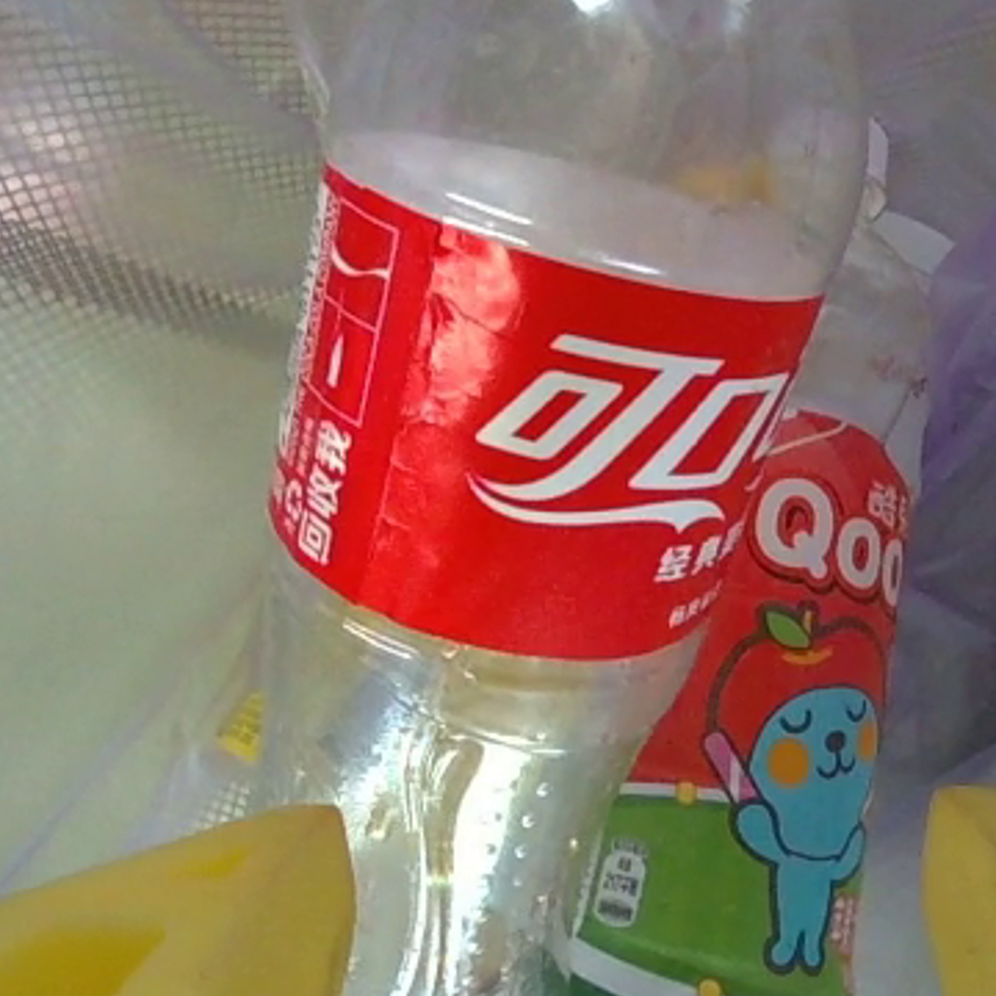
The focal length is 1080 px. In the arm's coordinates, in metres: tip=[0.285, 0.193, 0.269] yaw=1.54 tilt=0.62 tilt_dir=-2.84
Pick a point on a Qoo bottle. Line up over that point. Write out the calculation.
Qoo bottle: at (798, 756)
Going straight down, the gripper lands at: (770, 706)
Error right in the picture ≈ 0.004 m
Error up in the picture ≈ -0.009 m
Picture right, in the arm's axes = (cos(yaw), sin(yaw)) = (cos(1.54), sin(1.54)) = (0.031, 1.000)
Picture up, in the arm's axes = (-sin(yaw), cos(yaw)) = (-1.000, 0.031)
Move = error right × picture right + error up × picture up = 0.004 × (0.031, 1.000) + (-0.009) × (-1.000, 0.031) = (0.009, 0.004) m
New position = tip + move = (0.285, 0.193) + (0.009, 0.004) = (0.294, 0.197) m
Length of the move = √(0.009² + 0.004²) = 0.010 m
Lined up already (within 0.02 m)? 0.010 < 0.02, so yes
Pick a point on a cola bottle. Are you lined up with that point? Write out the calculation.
Cola bottle: at (554, 452)
Going straight down, the gripper lands at: (770, 706)
Error right in the picture ≈ -0.011 m
Error up in the picture ≈ 0.037 m
Picture right, in the arm's axes = (cos(yaw), sin(yaw)) = (cos(1.54), sin(1.54)) = (0.031, 1.000)
Picture up, in the arm's axes = (-sin(yaw), cos(yaw)) = (-1.000, 0.031)
Move = error right × picture right + error up × picture up = -0.011 × (0.031, 1.000) + 0.037 × (-1.000, 0.031) = (-0.037, -0.010) m
New position = tip + move = (0.285, 0.193) + (-0.037, -0.010) = (0.248, 0.183) m
Length of the move = √((-0.037)² + (-0.010)²) = 0.038 m
Lined up (within 0.02 m)? 0.038 ≥ 0.02, so no
